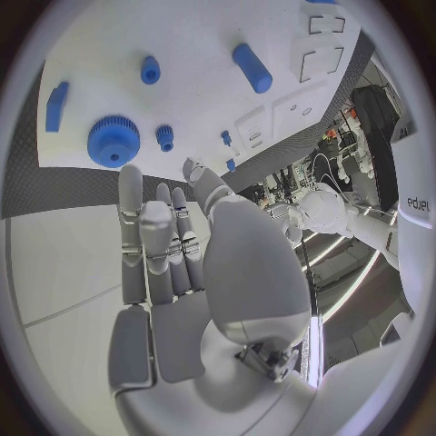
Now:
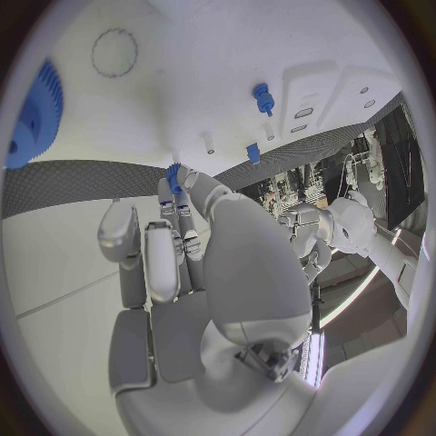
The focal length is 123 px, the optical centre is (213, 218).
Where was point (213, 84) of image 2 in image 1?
[200, 138]
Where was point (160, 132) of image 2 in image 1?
[175, 160]
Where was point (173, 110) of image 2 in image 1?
[183, 150]
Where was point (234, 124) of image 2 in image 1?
[214, 151]
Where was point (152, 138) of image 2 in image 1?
[171, 163]
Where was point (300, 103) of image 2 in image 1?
[249, 132]
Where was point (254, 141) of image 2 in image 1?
[230, 157]
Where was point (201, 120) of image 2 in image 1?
[196, 153]
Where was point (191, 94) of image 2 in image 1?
[190, 143]
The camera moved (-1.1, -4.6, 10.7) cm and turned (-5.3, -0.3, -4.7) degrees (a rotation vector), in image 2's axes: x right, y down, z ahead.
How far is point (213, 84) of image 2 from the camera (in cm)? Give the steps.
In image 1: (200, 138)
Lens distortion: too large to triangulate
Depth by eye: about 7.1 cm
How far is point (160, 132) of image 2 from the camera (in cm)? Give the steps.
In image 1: (175, 160)
Lens distortion: too large to triangulate
Depth by eye: about 10.2 cm
